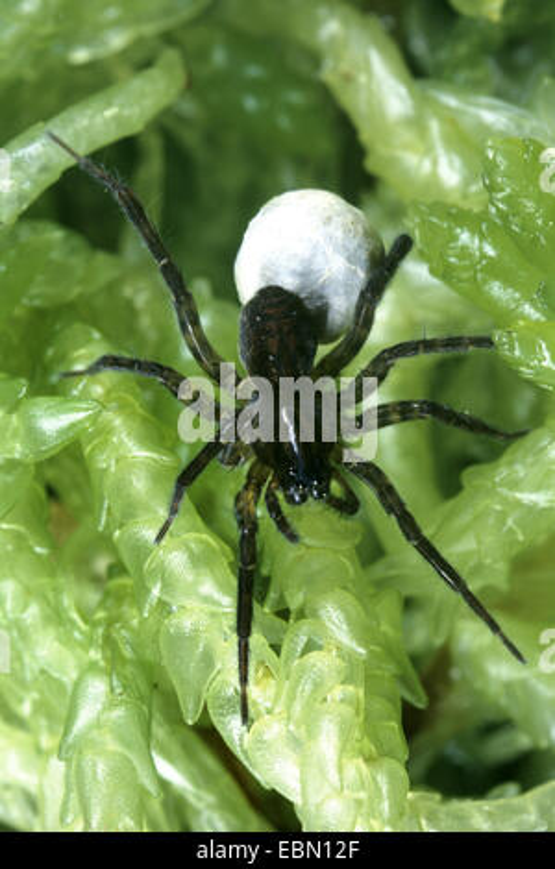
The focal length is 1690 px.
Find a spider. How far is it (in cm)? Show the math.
Position in the image: (293, 355)
Edges: (54, 134), (520, 660)
Apparent size = √((520 − 54)² + (660 − 134)²) = 703 px
True size ≈ 1.9 cm
Depth = focal length × true size / apparent size = 1690 × 1.9 / 703 = 4.6 cm
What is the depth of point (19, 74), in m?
0.048
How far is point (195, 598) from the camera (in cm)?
4.1
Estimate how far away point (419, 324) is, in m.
0.049
